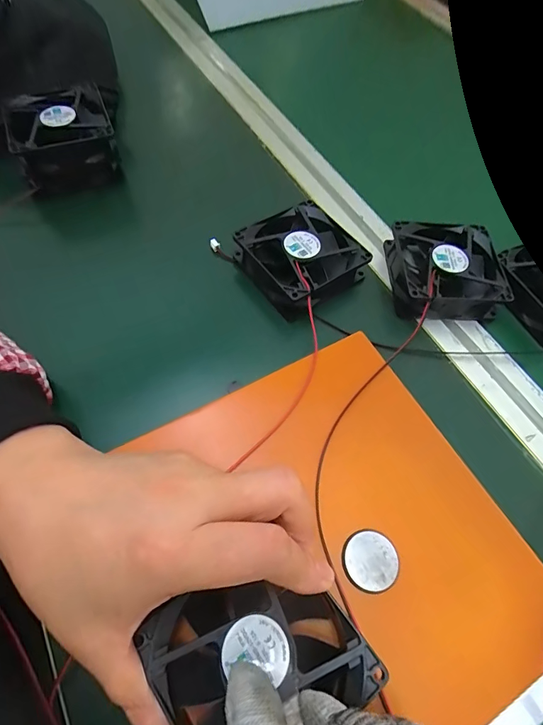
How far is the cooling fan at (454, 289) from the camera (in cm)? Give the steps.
Opposite edges: (387, 271), (504, 271)
Physical size ~ 9.2 cm
Size in the image = 504 - 387 = 117 px
Focal length ~ 390 px
Distance = focal length * physical size / size in the image = 390 * 9.2 / 117 = 30.7 cm
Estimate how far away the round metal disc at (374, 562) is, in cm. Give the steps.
Opposite edges: (370, 529), (370, 594)
Physical size ~ 3.4 cm
Size in the image = 594 - 529 = 65 px
Distance = focal length * physical size / size in the image = 390 * 3.4 / 65 = 20.4 cm
